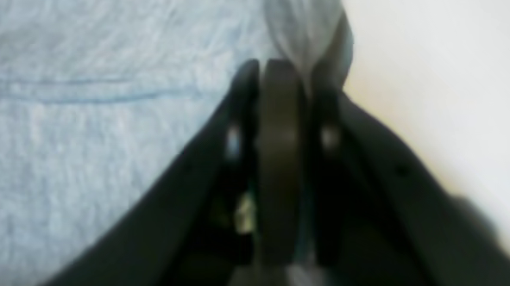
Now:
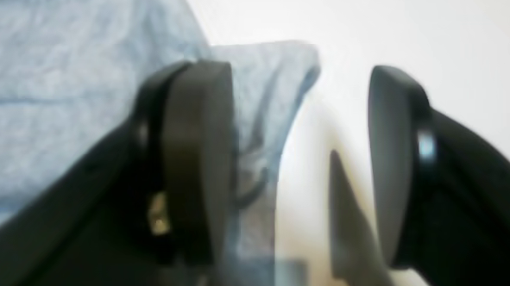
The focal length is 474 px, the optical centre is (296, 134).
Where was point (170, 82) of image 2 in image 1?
on the gripper
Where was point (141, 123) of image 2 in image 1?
on the gripper
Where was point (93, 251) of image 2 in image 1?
on the gripper
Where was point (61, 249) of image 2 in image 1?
on the gripper
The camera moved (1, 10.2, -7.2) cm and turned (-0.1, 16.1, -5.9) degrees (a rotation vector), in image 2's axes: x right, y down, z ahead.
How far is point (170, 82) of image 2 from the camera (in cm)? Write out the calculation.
Match in image 1: it moves with the camera, so can't triangulate
Depth ≈ 9.4 cm
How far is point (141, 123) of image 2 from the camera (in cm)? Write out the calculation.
Match in image 1: it moves with the camera, so can't triangulate
Depth ≈ 8.7 cm
